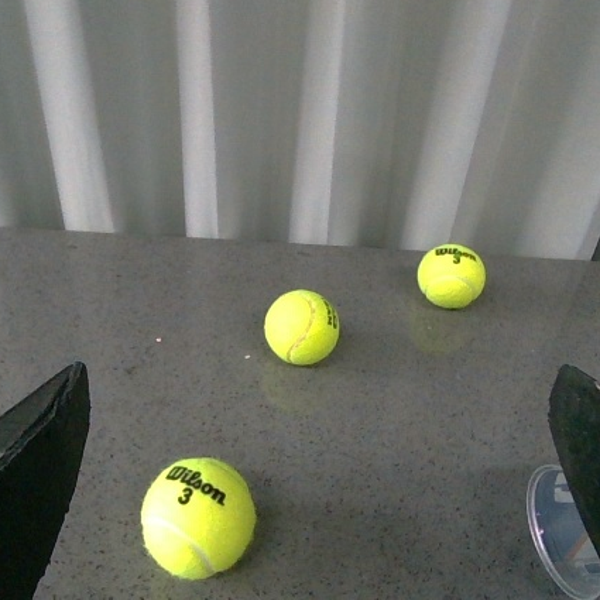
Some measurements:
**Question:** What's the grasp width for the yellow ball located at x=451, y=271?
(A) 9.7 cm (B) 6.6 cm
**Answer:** (B)

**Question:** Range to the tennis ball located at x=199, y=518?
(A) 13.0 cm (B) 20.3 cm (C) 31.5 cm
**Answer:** (C)

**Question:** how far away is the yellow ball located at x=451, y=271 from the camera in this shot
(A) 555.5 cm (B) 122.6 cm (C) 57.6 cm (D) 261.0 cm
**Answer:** (C)

